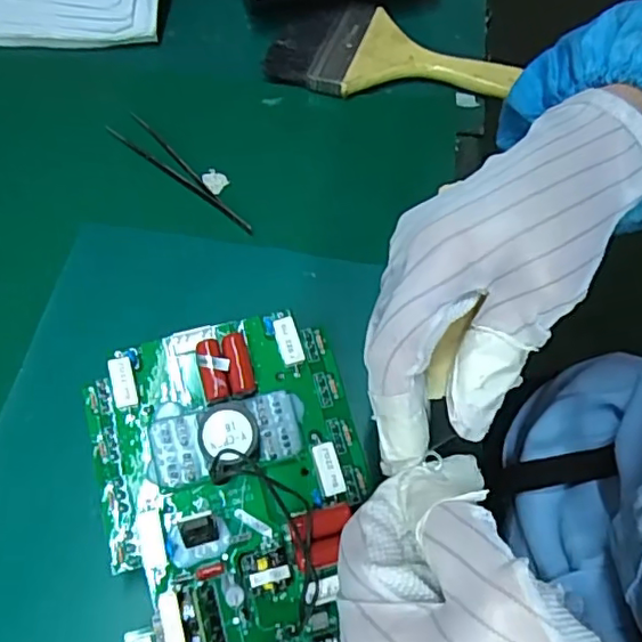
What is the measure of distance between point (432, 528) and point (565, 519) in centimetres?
21.0

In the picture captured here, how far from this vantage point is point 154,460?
0.918 ft

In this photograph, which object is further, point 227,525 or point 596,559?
point 596,559

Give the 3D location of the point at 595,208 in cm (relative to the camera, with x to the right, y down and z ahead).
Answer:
(9.7, -4.0, 23.0)

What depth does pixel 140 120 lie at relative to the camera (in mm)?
429

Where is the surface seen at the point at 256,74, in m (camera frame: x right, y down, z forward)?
(-0.047, -0.177, 0.451)

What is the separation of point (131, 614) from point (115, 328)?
0.146 metres

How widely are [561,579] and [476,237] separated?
0.221 metres

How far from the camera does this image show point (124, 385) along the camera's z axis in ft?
0.927

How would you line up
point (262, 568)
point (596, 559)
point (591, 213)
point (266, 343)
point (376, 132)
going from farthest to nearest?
point (376, 132), point (596, 559), point (266, 343), point (262, 568), point (591, 213)

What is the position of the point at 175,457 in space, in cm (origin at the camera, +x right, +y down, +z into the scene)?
(-6.4, 6.0, 28.0)

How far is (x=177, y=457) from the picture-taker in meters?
0.280

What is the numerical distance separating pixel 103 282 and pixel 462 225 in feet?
0.735

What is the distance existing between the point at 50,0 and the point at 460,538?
0.462 meters

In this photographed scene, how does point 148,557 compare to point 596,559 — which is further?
point 596,559

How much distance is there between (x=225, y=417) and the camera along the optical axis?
26.3 centimetres

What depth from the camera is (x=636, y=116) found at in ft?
0.767

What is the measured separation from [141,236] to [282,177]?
9.7cm

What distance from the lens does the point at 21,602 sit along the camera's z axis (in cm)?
28.8

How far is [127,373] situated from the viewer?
11.21 inches

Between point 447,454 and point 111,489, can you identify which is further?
point 111,489

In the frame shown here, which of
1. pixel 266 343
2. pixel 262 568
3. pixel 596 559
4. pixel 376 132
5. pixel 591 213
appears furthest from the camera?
pixel 376 132

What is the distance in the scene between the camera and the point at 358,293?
37.5cm
